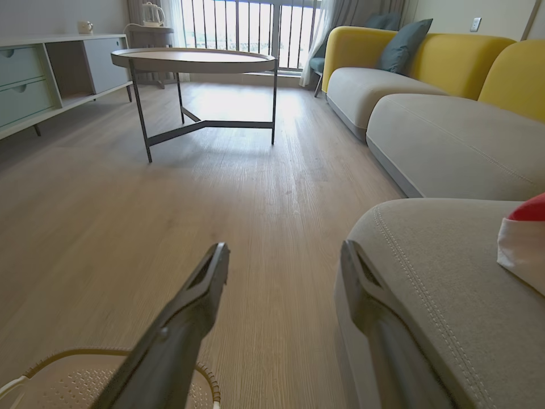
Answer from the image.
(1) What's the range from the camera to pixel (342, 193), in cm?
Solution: 120.5
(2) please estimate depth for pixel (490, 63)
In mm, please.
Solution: 1479
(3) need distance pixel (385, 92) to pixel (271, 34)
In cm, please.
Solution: 237.4
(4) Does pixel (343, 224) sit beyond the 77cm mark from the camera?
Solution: Yep.
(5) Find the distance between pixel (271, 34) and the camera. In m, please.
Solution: 3.394
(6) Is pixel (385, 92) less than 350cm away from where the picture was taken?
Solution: Yep.
